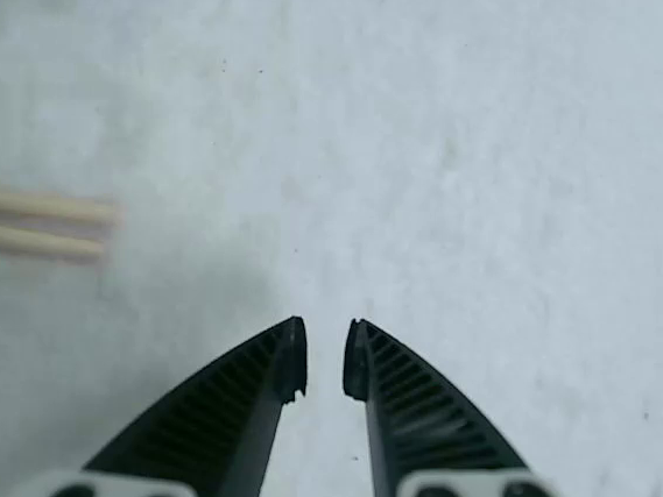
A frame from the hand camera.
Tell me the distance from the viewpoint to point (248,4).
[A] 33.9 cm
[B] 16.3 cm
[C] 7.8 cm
B
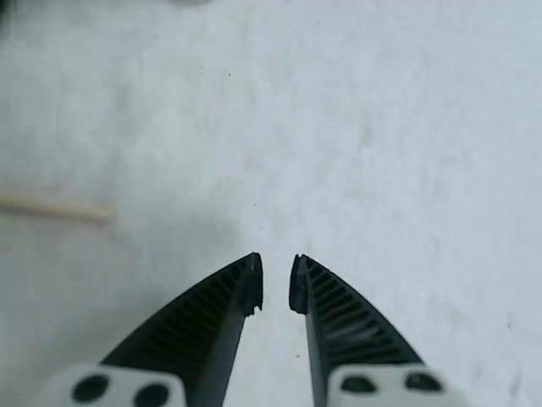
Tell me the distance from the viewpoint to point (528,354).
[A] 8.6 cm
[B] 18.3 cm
B
